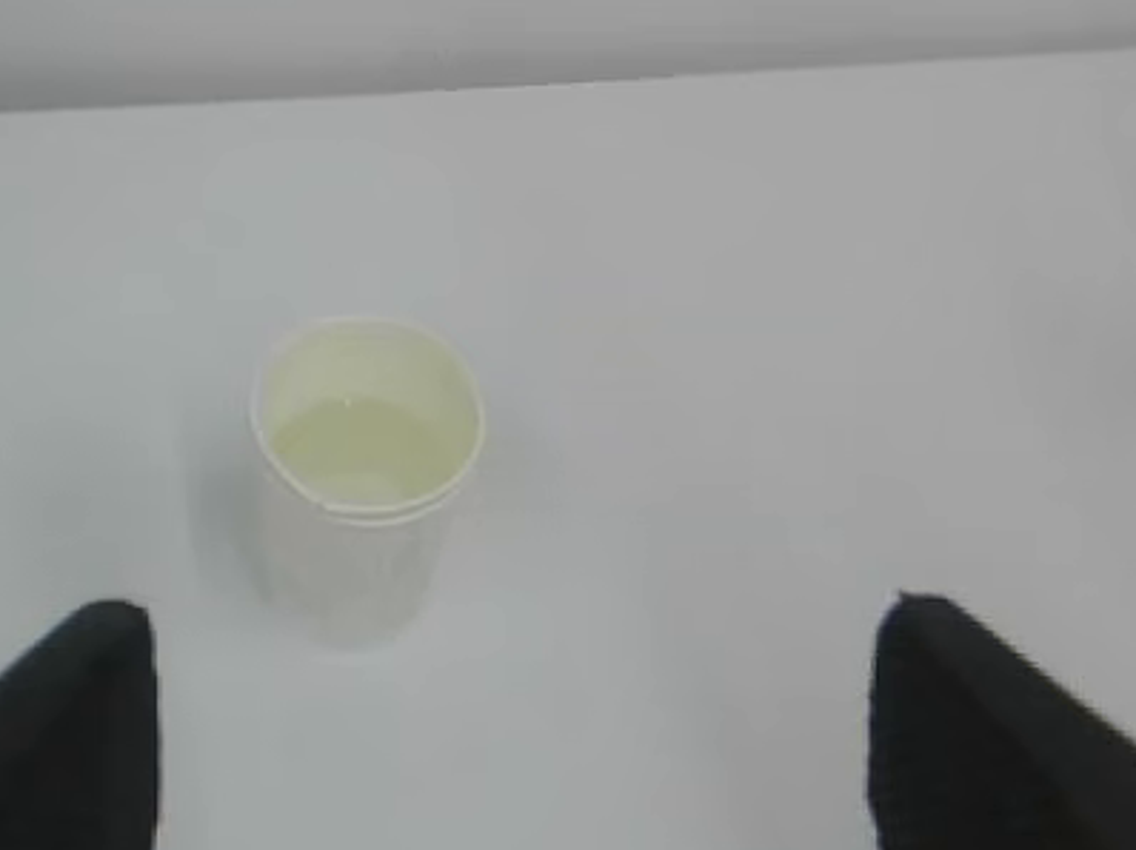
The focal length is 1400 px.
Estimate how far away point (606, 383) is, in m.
0.54
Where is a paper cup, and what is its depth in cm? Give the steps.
Pixel: (366, 409)
Edges: (368, 320), (368, 640)
Span in the image = 640 - 320 = 320 px
Real span ≈ 9.9 cm
Depth = focal length · real span / span in the image = 1400 · 9.9 / 320 = 43.3 cm
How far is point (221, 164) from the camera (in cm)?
60.2
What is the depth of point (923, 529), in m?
0.51
